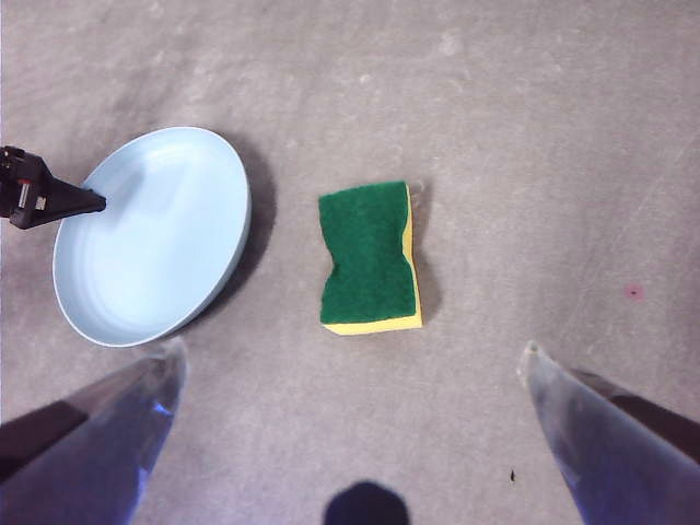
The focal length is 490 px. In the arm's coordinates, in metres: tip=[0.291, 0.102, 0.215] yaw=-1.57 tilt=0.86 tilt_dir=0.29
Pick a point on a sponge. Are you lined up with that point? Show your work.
Sponge: pixel (370, 292)
Spot straight below the gripper: (454, 435)
Error right in the image ≈ -0.045 m
Error up in the image ≈ 0.087 m
Image right, in the arm's axes = (cos(yaw), sin(yaw)) = (cos(-1.57), sin(-1.57)) = (0.001, -1.000)
Image up, in the arm's axes = (-sin(yaw), cos(yaw)) = (1.000, 0.001)
Move = error right × image right + error up × image up = -0.045 × (0.001, -1.000) + 0.087 × (1.000, 0.001) = (0.087, 0.045) m
Goal = tip + move = (0.291, 0.102) + (0.087, 0.045) = (0.378, 0.147) m
Length of the move = √(0.087² + 0.045²) = 0.098 m
Lined up (within 0.02 m)? 0.098 ≥ 0.02, so no
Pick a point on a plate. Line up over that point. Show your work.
Plate: pixel (139, 265)
Spot straight below the gripper: (454, 435)
Error right in the image ≈ -0.265 m
Error up in the image ≈ 0.147 m
Image right, in the arm's axes = (cos(yaw), sin(yaw)) = (cos(-1.57), sin(-1.57)) = (0.001, -1.000)
Image up, in the arm's axes = (-sin(yaw), cos(yaw)) = (1.000, 0.001)
Move = error right × image right + error up × image up = -0.265 × (0.001, -1.000) + 0.147 × (1.000, 0.001) = (0.147, 0.265) m
Goal = tip + move = (0.291, 0.102) + (0.147, 0.265) = (0.438, 0.367) m
Length of the move = √(0.147² + 0.265²) = 0.303 m
Already lined up (within 0.02 m)? 0.303 ≥ 0.02, so no
